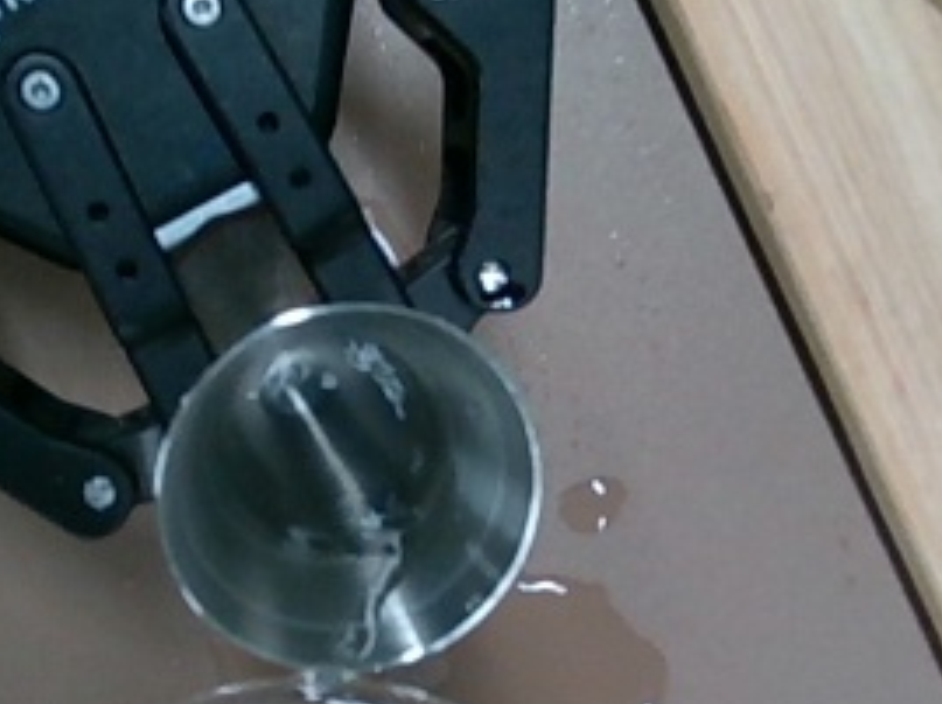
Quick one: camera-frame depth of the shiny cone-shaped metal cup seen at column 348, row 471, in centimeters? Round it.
16

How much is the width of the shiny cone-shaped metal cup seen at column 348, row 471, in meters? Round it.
0.04

